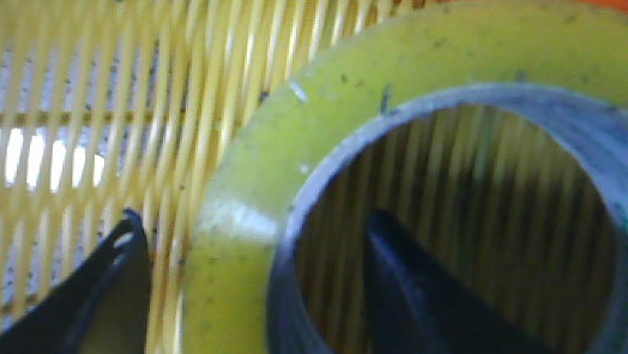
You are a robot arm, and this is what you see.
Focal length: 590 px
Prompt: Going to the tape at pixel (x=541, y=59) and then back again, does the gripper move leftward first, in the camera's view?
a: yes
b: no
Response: b

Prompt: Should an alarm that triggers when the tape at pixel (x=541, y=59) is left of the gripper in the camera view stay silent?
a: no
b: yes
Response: b

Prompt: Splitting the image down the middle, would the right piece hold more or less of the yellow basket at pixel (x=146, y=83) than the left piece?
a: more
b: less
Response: b

